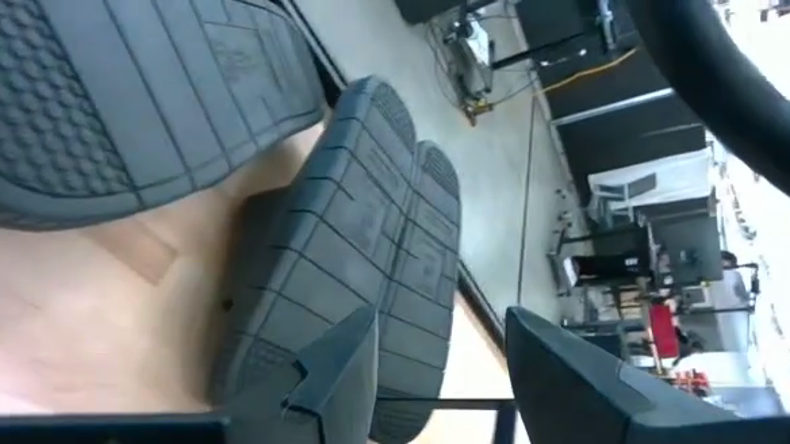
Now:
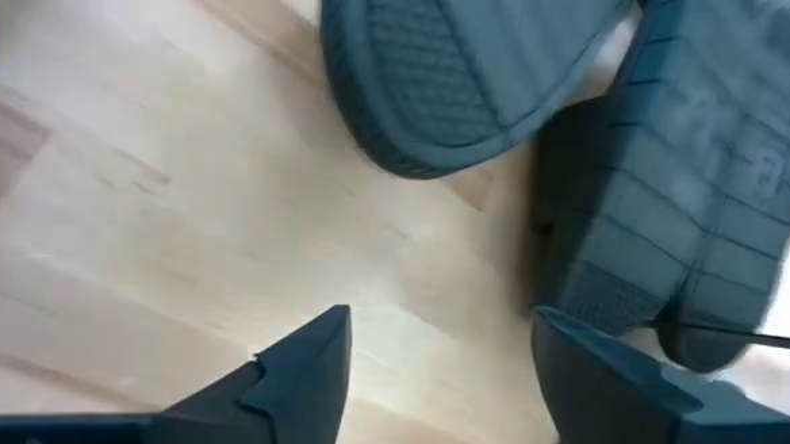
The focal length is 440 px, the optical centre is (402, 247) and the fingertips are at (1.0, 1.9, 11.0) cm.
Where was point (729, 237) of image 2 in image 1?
[402, 318]
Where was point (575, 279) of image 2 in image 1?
[244, 354]
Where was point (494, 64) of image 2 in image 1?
[129, 129]
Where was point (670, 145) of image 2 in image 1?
[341, 234]
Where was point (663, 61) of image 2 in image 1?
[332, 164]
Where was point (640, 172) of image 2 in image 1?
[312, 254]
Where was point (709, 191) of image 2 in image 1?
[381, 277]
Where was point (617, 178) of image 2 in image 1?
[288, 256]
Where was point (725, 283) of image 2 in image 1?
[402, 359]
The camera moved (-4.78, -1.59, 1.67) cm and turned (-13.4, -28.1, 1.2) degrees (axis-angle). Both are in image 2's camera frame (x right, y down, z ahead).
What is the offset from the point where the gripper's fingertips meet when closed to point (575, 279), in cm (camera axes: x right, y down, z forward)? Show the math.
Match in image 1: (244, 354)
Lens distortion: small
Without the rotation = (244, 354) rotated by (13.4, 28.1, -1.2) degrees = (470, 245)
Parallax in x = 470 − 575 = -105 px
Pixels from centre = 470 − 402 = 68 px
Depth = (focal length × move right − pixels from centre × move ahead) ÷ parallax = (440 × (-4.78) − 68 × 1.67) ÷ (-105) = (-2103.2 − 113.56) ÷ (-105) = -2216.76 ÷ (-105) = 21.1 cm
Right of the camera = (x − centre x) × depth ÷ focal length = (575 − 402) × 21.1 ÷ 440 = 8.3 cm
Down from the camera = (y − centre y) × depth ÷ focal length = (279 − 247) × 21.1 ÷ 440 = 1.5 cm
From the fingertips = (right, down, depth) − fingertips = (8.3, 1.5, 21.1) − (1.0, 1.9, 11.0) = (7.3, -0.4, 10.1) cm
Between the fingers? no
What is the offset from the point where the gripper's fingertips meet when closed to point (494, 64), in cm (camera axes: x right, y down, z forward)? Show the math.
Match in image 1: (129, 129)
Lens distortion: small
Without the rotation = (129, 129) rotated by (13.4, 28.1, -1.2) degrees = (360, 41)
Parallax in x = 360 − 494 = -134 px
Pixels from centre = 360 − 402 = -42 px
Depth = (focal length × move right − pixels from centre × move ahead) ÷ parallax = (440 × (-4.78) − (-42) × 1.67) ÷ (-134) = (-2103.2 − (-70.14)) ÷ (-134) = -2033.06 ÷ (-134) = 15.2 cm
Right of the camera = (x − centre x) × depth ÷ focal length = (494 − 402) × 15.2 ÷ 440 = 3.2 cm
Down from the camera = (y − centre y) × depth ÷ focal length = (64 − 247) × 15.2 ÷ 440 = -6.3 cm
From the fingertips = (right, down, depth) − fingertips = (3.2, -6.3, 15.2) − (1.0, 1.9, 11.0) = (2.2, -8.2, 4.2) cm
Between the fingers? no
